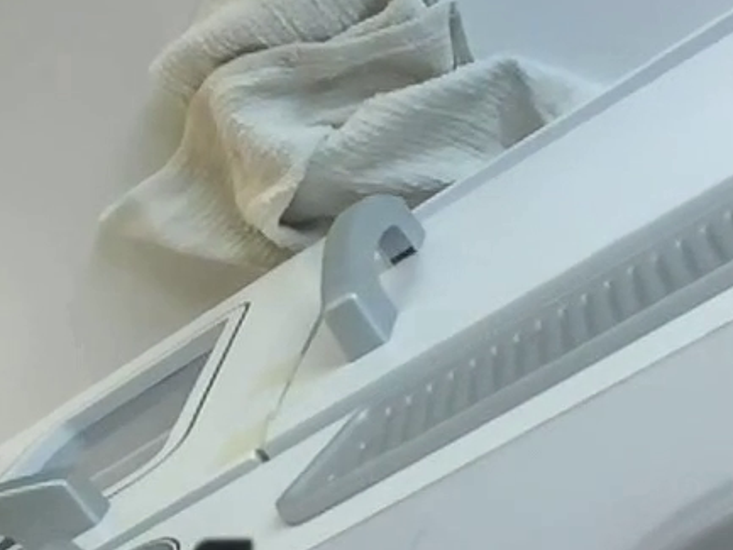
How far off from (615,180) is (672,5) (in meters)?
0.294

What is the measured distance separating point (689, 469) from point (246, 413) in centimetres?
16.2

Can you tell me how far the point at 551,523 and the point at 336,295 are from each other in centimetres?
13.5

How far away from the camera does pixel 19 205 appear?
0.696 metres

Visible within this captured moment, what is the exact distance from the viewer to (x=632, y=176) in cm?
34.7

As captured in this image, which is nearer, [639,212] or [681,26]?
[639,212]

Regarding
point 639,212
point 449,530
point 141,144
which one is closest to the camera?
point 449,530

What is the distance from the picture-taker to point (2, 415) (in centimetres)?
73.0

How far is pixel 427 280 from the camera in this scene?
0.377 meters

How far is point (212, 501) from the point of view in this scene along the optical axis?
30.2 cm

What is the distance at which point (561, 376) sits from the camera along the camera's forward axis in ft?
0.777

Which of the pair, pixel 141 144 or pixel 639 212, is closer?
pixel 639 212

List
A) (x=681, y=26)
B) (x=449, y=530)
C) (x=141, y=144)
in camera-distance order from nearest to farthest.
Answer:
(x=449, y=530), (x=681, y=26), (x=141, y=144)

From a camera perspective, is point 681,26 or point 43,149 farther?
point 43,149

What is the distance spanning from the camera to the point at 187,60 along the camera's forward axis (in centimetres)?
63.2

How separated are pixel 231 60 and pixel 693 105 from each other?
29.9cm

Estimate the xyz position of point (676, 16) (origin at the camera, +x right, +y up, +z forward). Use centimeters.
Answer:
(14.9, 12.3, 61.7)

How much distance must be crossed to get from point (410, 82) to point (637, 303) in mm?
388

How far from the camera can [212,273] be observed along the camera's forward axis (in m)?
0.683

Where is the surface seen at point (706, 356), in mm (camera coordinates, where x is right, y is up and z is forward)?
(59, -14, 215)

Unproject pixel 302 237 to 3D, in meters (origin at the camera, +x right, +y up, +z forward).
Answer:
(-0.032, 0.018, 0.623)

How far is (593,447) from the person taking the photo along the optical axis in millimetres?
223

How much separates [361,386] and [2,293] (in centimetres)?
45.5
